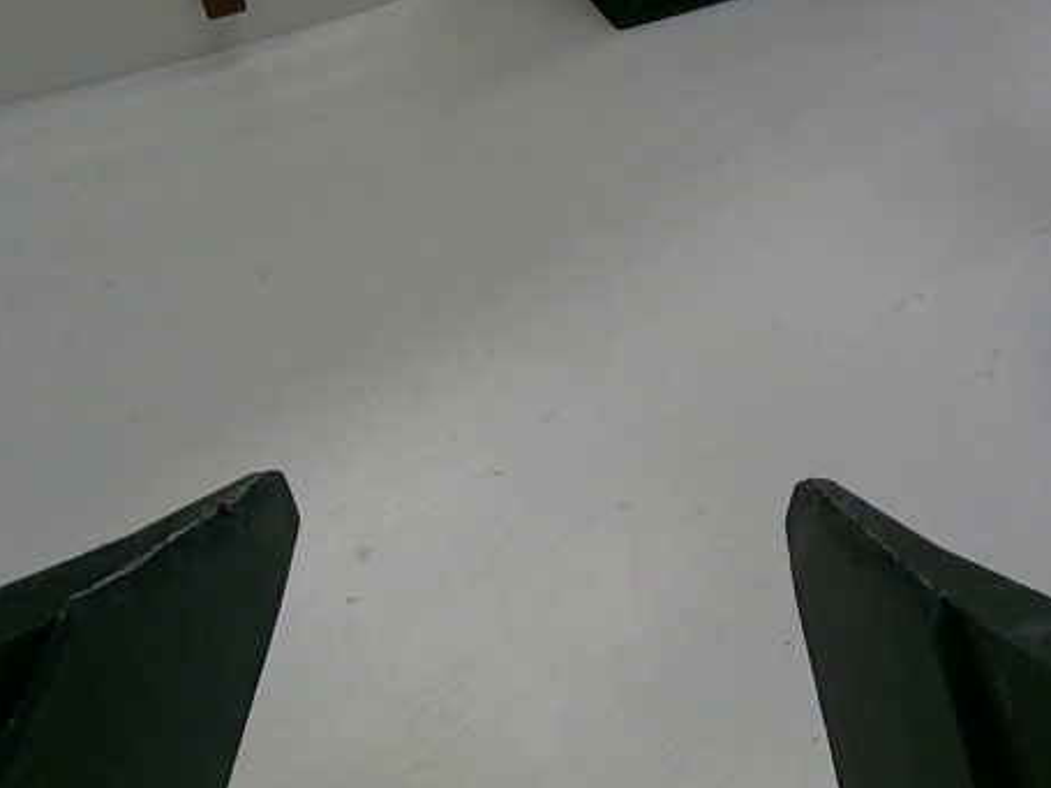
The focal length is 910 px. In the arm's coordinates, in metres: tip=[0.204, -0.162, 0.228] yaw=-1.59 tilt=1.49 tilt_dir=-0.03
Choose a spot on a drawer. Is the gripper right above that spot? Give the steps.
Drawer: pixel (75, 15)
Spot straight below the gripper: (472, 776)
Gap right in the image: about -0.227 m
Gap up in the image: about 0.339 m
Image right, in the arm's axes = (cos(yaw), sin(yaw)) = (cos(-1.59), sin(-1.59)) = (-0.019, -1.000)
Image up, in the arm's axes = (-sin(yaw), cos(yaw)) = (1.000, -0.019)
Move = gap right * image right + gap up * image up = -0.227 * (-0.019, -1.000) + 0.339 * (1.000, -0.019) = (0.343, 0.221) m
New position = tip + move = (0.204, -0.162) + (0.343, 0.221) = (0.547, 0.059) m
Length of the move = sqrt(0.343^2 + 0.221^2) = 0.408 m
Lined up (within 0.02 m)? 0.408 >= 0.02, so no
